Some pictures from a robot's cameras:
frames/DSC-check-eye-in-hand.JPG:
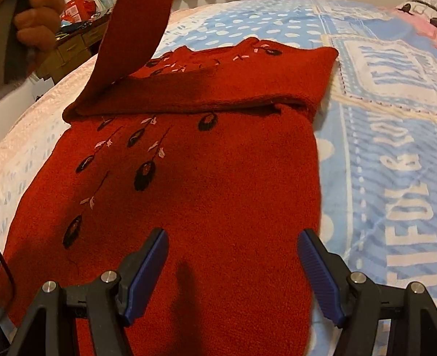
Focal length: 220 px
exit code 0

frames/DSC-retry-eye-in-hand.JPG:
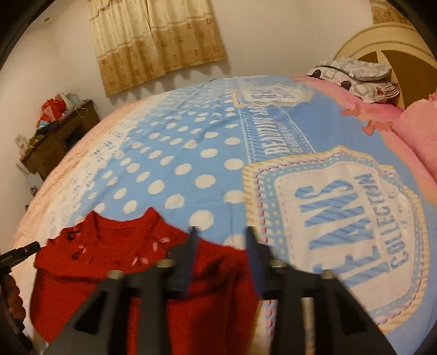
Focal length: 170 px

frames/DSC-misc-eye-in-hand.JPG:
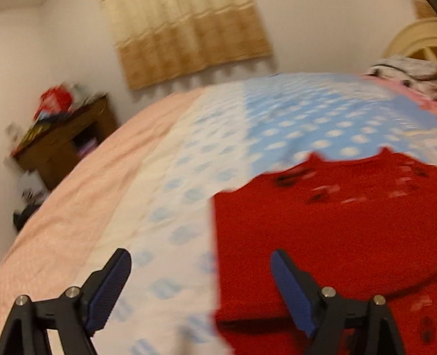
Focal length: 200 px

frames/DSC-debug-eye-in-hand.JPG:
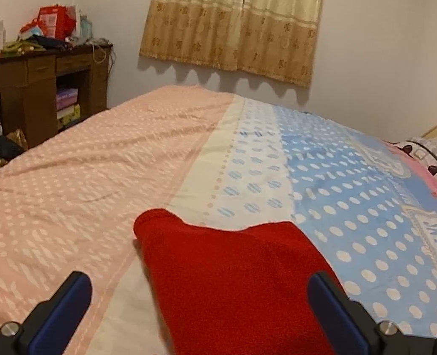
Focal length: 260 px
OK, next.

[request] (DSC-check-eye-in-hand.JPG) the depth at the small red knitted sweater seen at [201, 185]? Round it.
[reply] 6 inches
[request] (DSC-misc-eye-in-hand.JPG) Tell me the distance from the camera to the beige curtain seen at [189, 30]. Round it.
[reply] 59 inches
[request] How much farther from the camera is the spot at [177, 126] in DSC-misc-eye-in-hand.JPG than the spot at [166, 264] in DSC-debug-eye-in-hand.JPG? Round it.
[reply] 13 inches
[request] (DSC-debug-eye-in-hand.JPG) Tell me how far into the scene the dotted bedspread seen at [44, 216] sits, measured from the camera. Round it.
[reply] 12 inches
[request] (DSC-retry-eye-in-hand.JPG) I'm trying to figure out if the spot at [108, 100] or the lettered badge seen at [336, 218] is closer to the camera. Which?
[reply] the lettered badge seen at [336, 218]
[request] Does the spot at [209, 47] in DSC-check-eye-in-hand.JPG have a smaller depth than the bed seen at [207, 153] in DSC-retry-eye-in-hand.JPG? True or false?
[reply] false
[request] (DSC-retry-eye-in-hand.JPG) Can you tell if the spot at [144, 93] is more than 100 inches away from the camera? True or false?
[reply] false
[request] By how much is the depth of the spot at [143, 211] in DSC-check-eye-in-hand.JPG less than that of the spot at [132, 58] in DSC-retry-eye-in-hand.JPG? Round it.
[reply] 43 inches
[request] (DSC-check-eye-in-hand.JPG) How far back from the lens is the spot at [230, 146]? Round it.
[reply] 7 inches
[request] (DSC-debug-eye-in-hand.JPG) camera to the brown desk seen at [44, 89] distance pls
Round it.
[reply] 55 inches
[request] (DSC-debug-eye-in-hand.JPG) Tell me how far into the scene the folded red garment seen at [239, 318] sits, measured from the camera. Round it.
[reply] 8 inches
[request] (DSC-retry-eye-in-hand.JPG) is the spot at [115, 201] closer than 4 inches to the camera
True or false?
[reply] false
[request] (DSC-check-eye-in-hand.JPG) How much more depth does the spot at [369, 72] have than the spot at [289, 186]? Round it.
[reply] 4 inches
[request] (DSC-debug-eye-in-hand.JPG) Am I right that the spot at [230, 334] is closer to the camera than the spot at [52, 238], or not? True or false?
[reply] true
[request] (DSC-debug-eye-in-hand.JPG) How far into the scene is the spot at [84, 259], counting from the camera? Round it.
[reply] 11 inches
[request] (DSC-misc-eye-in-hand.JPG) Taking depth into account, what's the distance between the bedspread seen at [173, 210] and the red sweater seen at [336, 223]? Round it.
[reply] 8 inches
